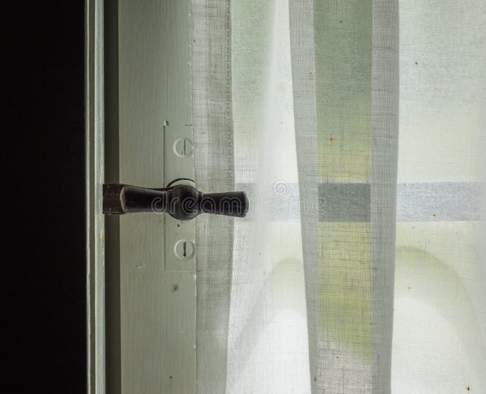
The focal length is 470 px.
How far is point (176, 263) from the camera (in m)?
0.356
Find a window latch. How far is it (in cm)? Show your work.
Position in the image: (172, 200)
Edge pixels: (102, 198), (247, 204)
Size in the image = √((247 - 102)² + (204 - 198)²) = 145 px
True size ≈ 10.2 cm
Depth = focal length · true size / size in the image = 470 · 10.2 / 145 = 33.1 cm
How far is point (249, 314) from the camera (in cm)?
34.4
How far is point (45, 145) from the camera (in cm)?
27.0
